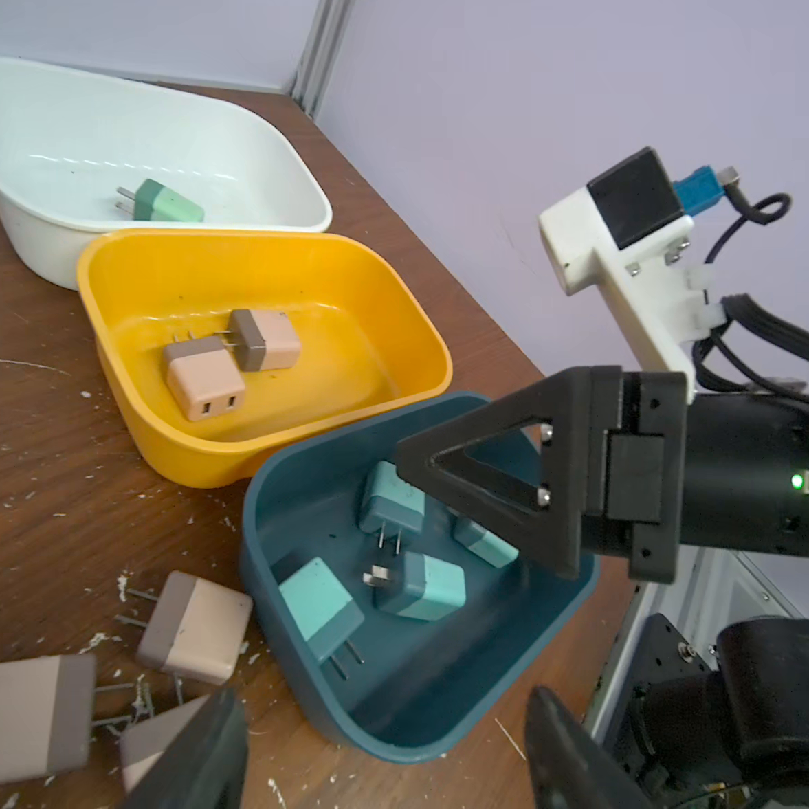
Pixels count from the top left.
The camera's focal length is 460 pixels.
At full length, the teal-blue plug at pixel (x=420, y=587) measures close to 0.064 m.
